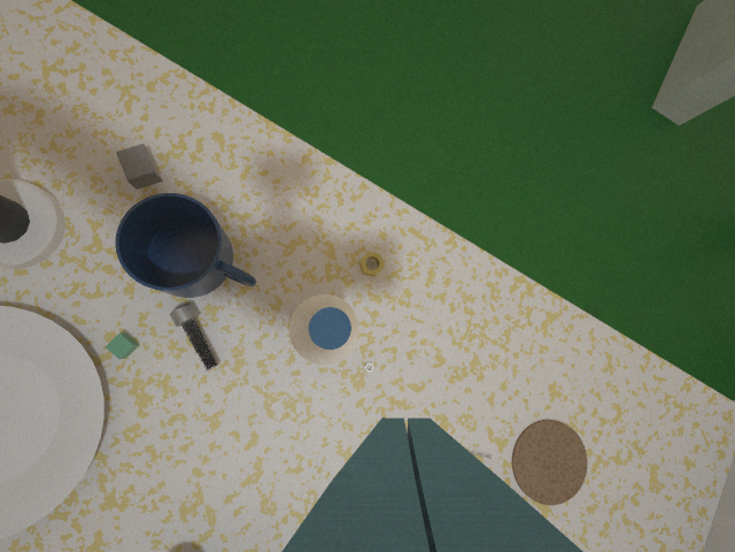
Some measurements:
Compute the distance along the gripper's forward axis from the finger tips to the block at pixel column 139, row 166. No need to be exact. 35 centimetres.
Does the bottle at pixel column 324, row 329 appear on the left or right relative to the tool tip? Left.
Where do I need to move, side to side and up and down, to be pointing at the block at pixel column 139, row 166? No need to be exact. Left 25 centimetres, up 9 centimetres.
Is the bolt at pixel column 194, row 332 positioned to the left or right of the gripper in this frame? Left.
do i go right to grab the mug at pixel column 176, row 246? No.
